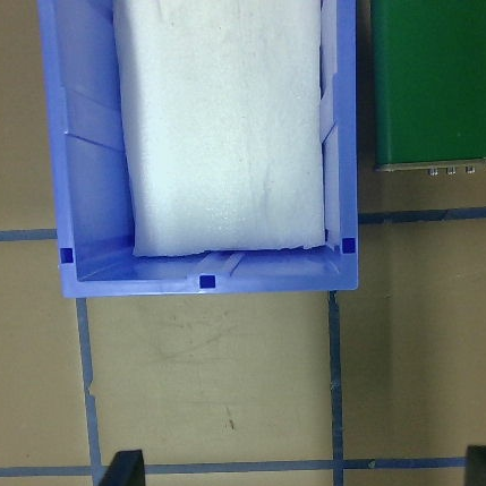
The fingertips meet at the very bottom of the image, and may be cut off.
[request] wrist cam says up or down from the gripper's centerline for the white foam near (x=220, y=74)?
[reply] up
[request] Is the white foam leftward or rightward of the gripper?
[reply] left
